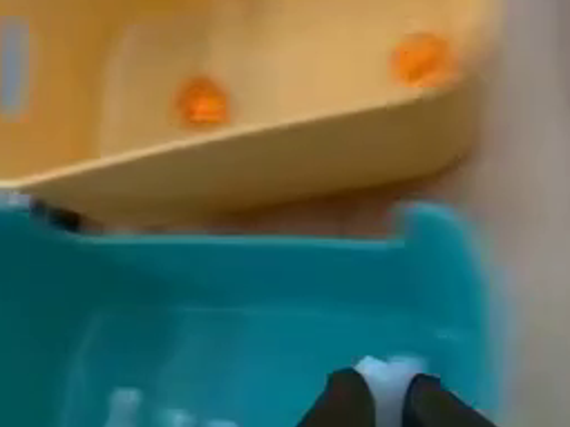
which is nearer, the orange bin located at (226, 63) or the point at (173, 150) The point at (173, 150).
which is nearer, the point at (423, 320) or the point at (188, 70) The point at (423, 320).
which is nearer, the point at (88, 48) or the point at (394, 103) The point at (394, 103).
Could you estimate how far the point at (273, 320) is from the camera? 29.1 cm.
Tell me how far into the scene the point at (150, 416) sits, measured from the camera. 29.3 cm.
